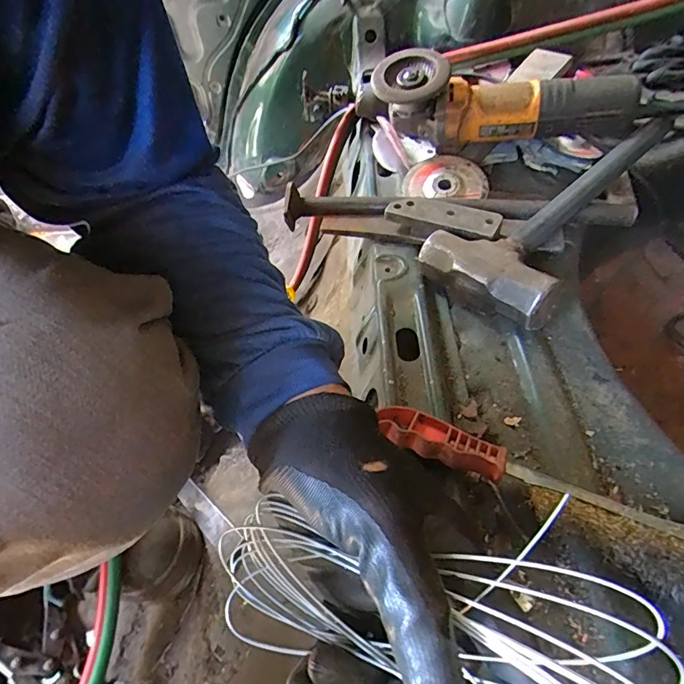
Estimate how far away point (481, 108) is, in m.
0.49
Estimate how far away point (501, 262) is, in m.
0.42
